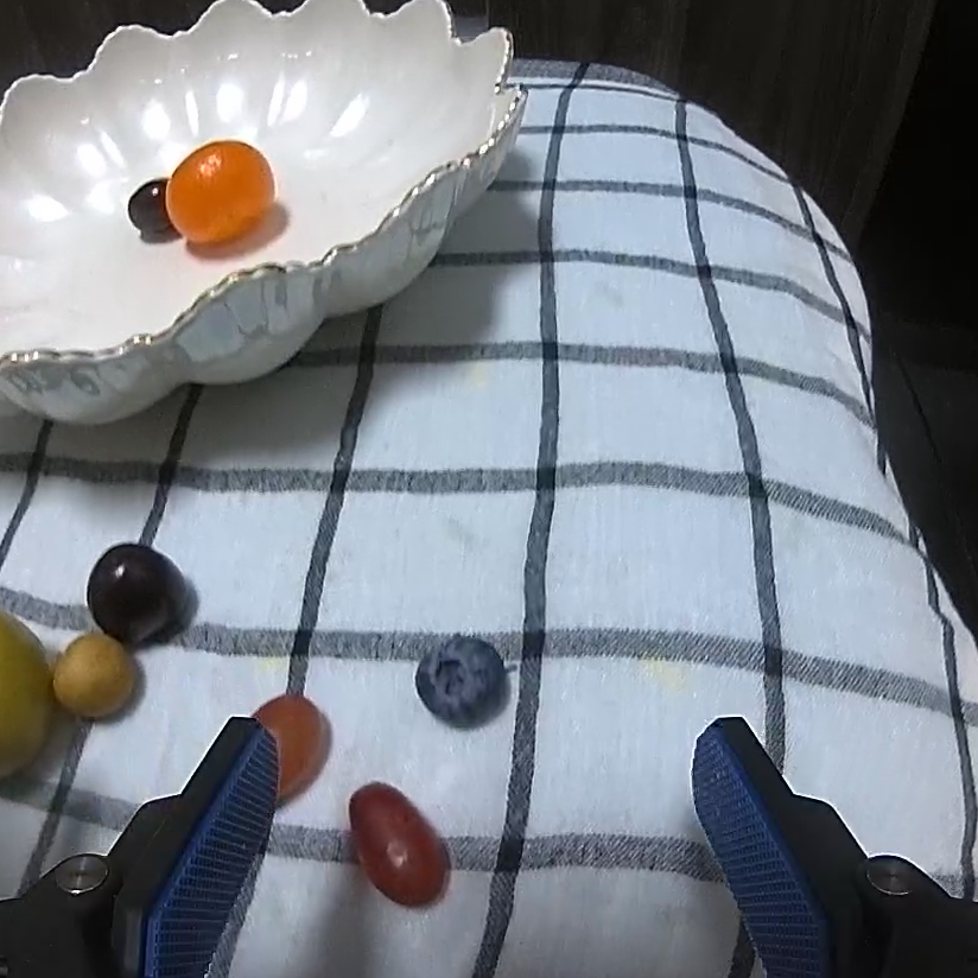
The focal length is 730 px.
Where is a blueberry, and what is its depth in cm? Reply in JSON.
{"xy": [459, 678], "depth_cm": 16.6}
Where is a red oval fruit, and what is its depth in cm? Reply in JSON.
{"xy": [400, 850], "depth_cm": 14.5}
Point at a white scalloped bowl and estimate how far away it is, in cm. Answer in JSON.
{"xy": [24, 292], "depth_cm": 26.5}
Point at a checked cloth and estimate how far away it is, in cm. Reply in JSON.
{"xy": [597, 448], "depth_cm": 21.4}
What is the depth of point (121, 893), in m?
0.068
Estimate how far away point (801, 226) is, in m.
0.281
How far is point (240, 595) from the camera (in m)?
0.196
